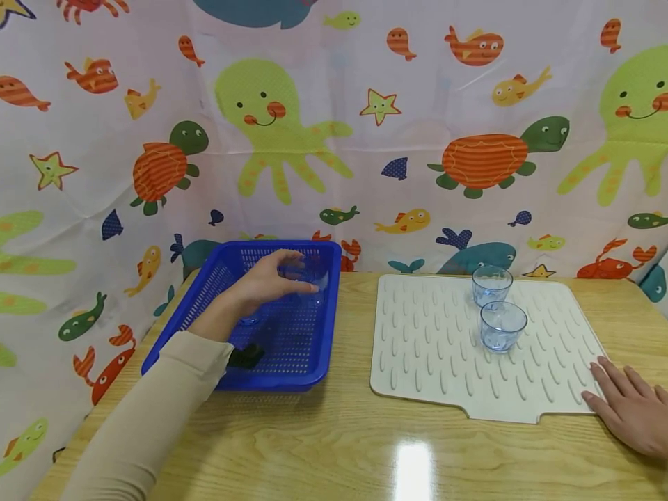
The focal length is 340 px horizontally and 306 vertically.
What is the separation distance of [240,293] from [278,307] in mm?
267

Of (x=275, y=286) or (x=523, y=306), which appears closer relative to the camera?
(x=275, y=286)

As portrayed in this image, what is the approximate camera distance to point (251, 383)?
1.515 ft

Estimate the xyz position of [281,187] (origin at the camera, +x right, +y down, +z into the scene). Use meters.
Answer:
(-0.101, -0.135, 0.664)

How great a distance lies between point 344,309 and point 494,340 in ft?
0.943

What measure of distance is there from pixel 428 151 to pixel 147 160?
0.486 metres

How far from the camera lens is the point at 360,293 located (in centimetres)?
72.5

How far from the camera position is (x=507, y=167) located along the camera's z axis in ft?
1.867

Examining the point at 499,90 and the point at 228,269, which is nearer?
the point at 499,90

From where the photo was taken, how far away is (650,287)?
0.635 m

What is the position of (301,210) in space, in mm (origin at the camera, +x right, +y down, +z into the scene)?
(-66, -90, 695)

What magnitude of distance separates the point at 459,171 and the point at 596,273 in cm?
41.0

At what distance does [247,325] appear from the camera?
675 mm

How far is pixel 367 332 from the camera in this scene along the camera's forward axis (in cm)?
63.4

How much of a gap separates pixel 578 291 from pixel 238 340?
2.306ft

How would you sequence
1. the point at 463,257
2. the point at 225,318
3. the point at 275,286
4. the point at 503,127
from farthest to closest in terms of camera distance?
1. the point at 463,257
2. the point at 503,127
3. the point at 275,286
4. the point at 225,318

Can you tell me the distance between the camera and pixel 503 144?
537mm

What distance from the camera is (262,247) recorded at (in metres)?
0.747

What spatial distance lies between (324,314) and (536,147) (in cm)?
46.7

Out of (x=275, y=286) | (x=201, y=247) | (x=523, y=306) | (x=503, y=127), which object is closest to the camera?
(x=275, y=286)

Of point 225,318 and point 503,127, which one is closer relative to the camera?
point 225,318

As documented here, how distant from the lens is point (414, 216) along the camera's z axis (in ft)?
2.174

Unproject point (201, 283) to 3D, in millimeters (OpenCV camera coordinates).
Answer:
(-242, 68, 640)
